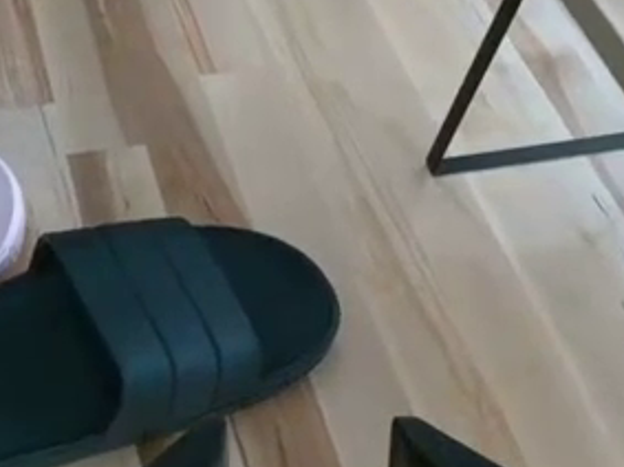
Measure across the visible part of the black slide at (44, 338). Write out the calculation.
Actual size ≈ 8.5 cm
Endpoints: (24, 275), (81, 456)
Apparent size = √((81 − 24)² + (456 − 275)²) = 190 px
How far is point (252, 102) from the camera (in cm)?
43.5
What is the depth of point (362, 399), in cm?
34.8
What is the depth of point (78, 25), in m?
0.45
